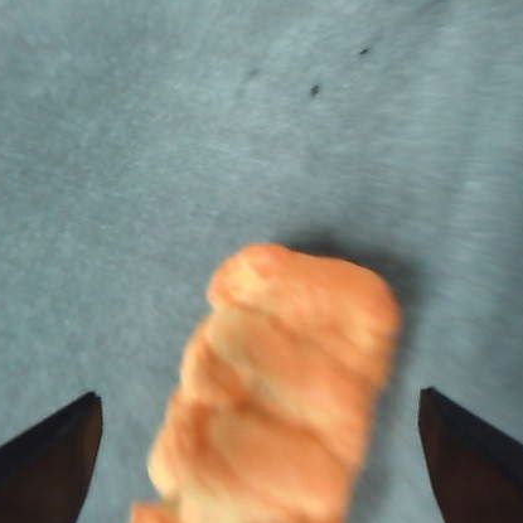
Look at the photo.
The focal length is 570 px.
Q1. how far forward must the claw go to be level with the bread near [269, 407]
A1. Approximately 0.9 inches

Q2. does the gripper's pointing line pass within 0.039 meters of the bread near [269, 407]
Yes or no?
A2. Yes

